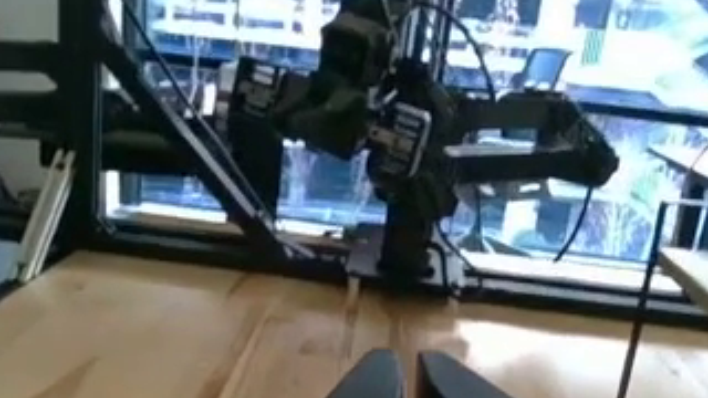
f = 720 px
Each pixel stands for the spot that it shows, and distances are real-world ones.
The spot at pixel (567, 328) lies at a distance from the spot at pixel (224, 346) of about 35.0 centimeters.
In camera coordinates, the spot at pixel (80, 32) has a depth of 73.6 centimeters.
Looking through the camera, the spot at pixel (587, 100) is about 371.7 centimeters away.
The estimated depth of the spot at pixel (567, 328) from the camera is 72.3 centimeters.
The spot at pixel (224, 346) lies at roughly 59.5 centimeters from the camera.
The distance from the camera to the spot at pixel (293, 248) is 77.5 centimeters.
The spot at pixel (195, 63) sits 368.3 centimeters from the camera.
